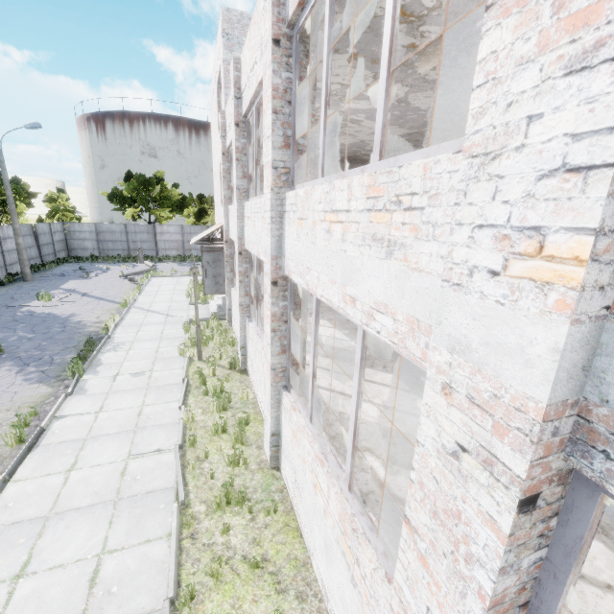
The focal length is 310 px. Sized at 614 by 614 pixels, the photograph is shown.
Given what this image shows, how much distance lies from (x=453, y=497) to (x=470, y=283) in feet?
3.61

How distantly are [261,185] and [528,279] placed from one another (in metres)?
14.1

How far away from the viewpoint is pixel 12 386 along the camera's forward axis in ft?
29.5

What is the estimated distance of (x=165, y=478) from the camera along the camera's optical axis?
6055mm

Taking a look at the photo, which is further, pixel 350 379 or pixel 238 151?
pixel 238 151

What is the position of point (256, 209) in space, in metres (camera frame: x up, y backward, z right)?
(2.28, -7.18, -1.18)

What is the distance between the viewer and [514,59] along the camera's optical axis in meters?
1.15

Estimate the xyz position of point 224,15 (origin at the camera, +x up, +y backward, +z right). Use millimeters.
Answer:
(10944, -11539, -3083)

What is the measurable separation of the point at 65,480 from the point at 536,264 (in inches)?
319

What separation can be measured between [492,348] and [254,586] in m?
5.07

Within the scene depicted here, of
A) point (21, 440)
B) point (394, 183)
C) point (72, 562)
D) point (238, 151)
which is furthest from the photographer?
point (238, 151)

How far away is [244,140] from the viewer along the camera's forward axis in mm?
8602

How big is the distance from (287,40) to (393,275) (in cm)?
428

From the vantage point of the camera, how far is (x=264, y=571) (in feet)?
14.9

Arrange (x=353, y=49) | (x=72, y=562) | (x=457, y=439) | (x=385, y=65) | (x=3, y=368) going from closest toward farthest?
(x=457, y=439) < (x=385, y=65) < (x=72, y=562) < (x=353, y=49) < (x=3, y=368)

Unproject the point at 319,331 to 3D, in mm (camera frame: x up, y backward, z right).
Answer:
(-865, -10859, 458)

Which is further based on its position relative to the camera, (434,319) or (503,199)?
(434,319)

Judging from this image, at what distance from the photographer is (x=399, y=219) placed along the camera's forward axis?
2.18m

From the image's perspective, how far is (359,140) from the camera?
455 inches

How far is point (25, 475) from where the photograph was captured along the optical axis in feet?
19.7

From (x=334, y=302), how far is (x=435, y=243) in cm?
157

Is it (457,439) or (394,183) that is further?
(394,183)

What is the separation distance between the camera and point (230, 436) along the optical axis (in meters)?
6.81
